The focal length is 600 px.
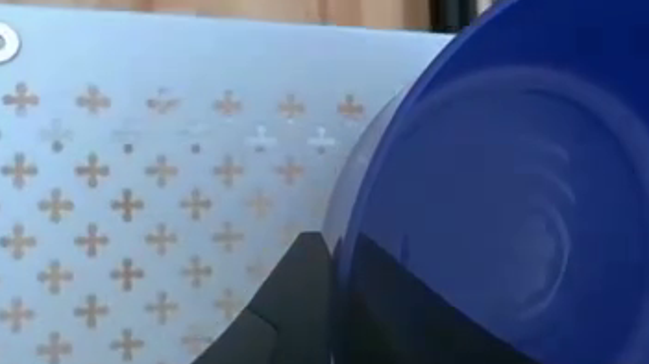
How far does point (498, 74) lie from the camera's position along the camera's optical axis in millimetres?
140

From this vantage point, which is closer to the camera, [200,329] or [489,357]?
[489,357]

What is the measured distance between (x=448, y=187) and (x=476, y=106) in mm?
20

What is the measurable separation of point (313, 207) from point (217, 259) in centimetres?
2.7

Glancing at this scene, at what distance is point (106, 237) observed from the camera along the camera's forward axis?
136mm

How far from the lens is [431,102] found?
135 millimetres

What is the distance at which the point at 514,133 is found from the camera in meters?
0.146

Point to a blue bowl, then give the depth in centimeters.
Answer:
(574, 170), 15.3 centimeters

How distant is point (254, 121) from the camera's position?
0.149m

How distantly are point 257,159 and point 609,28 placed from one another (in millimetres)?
84

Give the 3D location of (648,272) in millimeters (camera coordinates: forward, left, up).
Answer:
(162, -82, -23)

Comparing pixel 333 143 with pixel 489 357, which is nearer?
pixel 489 357

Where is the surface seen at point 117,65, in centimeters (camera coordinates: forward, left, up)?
(13.9, 4.9, 2.8)

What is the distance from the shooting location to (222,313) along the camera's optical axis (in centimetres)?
14.4

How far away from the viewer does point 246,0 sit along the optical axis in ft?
1.016

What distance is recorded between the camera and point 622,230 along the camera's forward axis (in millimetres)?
160

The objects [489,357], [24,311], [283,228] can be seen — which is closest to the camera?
[489,357]

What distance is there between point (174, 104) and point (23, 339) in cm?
6.3
